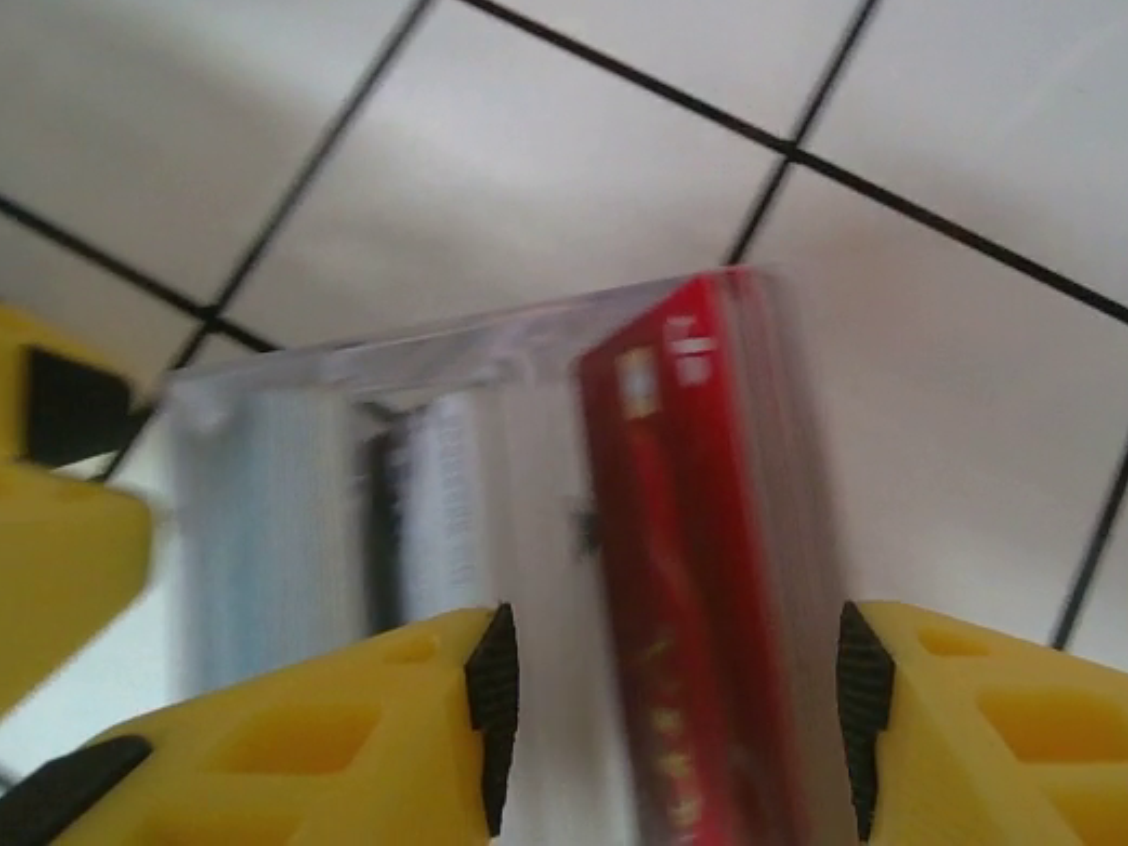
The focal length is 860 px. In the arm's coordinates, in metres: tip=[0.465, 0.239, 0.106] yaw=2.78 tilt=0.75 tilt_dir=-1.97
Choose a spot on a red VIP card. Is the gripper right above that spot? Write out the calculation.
Red VIP card: pixel (704, 699)
Spot straight below the gripper: (669, 638)
Offset right in the picture: about 0.005 m
Offset up in the picture: about -0.008 m
Picture right, in the arm's axes = (cos(yaw), sin(yaw)) = (cos(2.78), sin(2.78)) = (-0.935, 0.354)
Picture up, in the arm's axes = (-sin(yaw), cos(yaw)) = (-0.354, -0.935)
Move = offset right * picture right + offset up * picture up = 0.005 * (-0.935, 0.354) + (-0.008) * (-0.354, -0.935) = (-0.002, 0.009) m
New position = tip + move = (0.465, 0.239) + (-0.002, 0.009) = (0.463, 0.248) m
Length of the move = sqrt((-0.002)^2 + 0.009^2) = 0.009 m
Lined up (within 0.02 m)? 0.009 < 0.02, so yes
